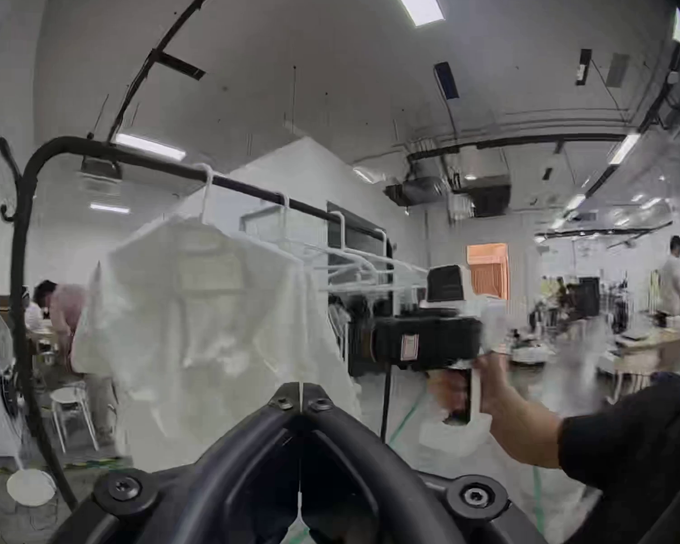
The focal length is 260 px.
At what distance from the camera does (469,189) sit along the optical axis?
16.911 feet

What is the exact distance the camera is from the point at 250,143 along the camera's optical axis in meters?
5.566

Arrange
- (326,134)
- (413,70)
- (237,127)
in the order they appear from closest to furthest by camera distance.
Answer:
(413,70), (237,127), (326,134)

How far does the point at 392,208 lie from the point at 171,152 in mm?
4430

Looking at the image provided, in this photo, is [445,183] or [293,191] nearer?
[293,191]

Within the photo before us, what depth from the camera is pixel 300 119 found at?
513.2cm

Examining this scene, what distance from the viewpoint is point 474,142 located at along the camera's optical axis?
4.781m

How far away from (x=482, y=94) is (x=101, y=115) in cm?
792.0

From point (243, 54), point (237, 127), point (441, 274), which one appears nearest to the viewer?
point (441, 274)

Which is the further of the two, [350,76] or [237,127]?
[237,127]

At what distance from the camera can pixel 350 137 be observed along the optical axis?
5.788 metres

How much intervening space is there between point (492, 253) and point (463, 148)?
2584 mm

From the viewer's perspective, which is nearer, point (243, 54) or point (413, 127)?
point (243, 54)

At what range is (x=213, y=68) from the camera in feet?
10.911

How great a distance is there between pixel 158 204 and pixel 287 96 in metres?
4.108

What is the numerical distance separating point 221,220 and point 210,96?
3009 mm

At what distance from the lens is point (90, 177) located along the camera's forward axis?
2.933 metres

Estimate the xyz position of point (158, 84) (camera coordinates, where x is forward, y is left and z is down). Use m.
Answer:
(3.246, 3.398, -3.751)

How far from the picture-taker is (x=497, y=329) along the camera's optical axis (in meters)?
0.261

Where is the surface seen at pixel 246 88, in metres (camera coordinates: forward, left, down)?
(4.014, 1.732, -3.671)

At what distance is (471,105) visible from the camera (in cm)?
451.0

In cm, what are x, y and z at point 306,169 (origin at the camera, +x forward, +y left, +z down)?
(283.0, 37.2, -120.0)

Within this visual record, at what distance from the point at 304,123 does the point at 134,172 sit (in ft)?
13.989
